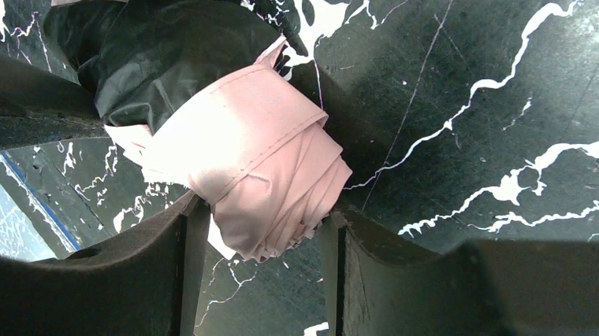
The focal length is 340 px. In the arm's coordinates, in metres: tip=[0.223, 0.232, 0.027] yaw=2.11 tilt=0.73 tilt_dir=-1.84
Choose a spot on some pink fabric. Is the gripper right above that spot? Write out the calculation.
Pink fabric: at (243, 146)
Where the gripper would land: (283, 177)
Offset right in the image ≈ 0.014 m (measured in the arm's xy plane; from this camera angle, the point appears left of the landing spot)
Offset up in the image ≈ 0.033 m
Image right, in the arm's axes = (cos(yaw), sin(yaw)) = (cos(2.11), sin(2.11)) = (-0.513, 0.858)
Image up, in the arm's axes = (-sin(yaw), cos(yaw)) = (-0.858, -0.513)
Move = offset right × image right + offset up × image up = 0.014 × (-0.513, 0.858) + 0.033 × (-0.858, -0.513) = (-0.035, -0.005) m
Target = tip + move = (0.223, 0.232) + (-0.035, -0.005) = (0.188, 0.227) m
Length of the move = √((-0.035)² + (-0.005)²) = 0.035 m
Lined up (within 0.02 m)? 0.035 ≥ 0.02, so no
